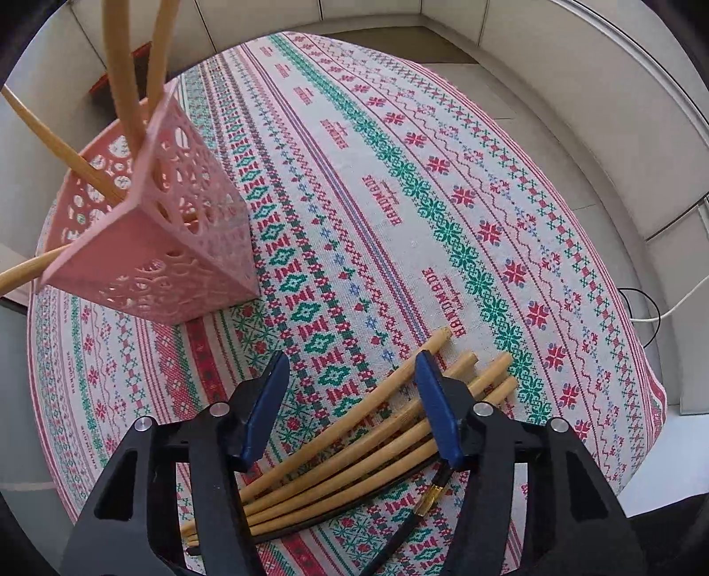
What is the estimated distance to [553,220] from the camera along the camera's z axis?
14.8 cm

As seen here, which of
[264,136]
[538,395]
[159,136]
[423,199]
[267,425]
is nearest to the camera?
[159,136]

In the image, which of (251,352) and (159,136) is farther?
(251,352)

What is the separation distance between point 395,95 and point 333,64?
96 mm

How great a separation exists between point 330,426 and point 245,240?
0.359 feet

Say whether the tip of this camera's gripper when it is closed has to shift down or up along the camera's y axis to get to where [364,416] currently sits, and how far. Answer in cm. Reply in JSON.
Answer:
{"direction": "down", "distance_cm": 2.5}

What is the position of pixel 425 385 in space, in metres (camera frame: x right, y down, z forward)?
(0.028, 0.038, 0.102)

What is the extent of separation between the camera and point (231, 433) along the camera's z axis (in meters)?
0.069

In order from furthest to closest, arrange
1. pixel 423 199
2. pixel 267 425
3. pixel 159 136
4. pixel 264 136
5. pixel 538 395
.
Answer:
pixel 264 136, pixel 423 199, pixel 538 395, pixel 267 425, pixel 159 136

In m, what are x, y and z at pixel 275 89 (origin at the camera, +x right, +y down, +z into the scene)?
(-0.077, -0.196, 0.206)

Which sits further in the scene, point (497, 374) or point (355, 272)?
point (355, 272)

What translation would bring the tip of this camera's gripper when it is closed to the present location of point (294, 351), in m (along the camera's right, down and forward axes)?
(-0.031, -0.003, 0.006)

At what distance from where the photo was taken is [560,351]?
12.6cm

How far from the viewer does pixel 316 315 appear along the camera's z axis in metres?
0.141

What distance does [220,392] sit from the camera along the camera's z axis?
132 mm

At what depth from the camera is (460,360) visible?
0.124 meters

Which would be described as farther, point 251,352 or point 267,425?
point 251,352

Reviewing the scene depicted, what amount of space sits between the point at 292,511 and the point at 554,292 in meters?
0.198

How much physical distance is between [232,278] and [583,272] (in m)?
0.210

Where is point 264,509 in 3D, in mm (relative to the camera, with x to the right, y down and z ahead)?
(-50, 121, 108)

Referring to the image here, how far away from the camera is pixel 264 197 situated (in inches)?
6.53

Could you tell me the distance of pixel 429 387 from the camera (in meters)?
0.097

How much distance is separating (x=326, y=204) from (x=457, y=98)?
16.7 cm

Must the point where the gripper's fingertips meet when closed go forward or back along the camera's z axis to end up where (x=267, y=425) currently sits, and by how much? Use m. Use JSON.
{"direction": "back", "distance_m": 0.046}

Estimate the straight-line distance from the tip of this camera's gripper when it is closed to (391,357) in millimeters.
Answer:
19

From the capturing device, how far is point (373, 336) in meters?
0.136

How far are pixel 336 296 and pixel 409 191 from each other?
7.9 centimetres
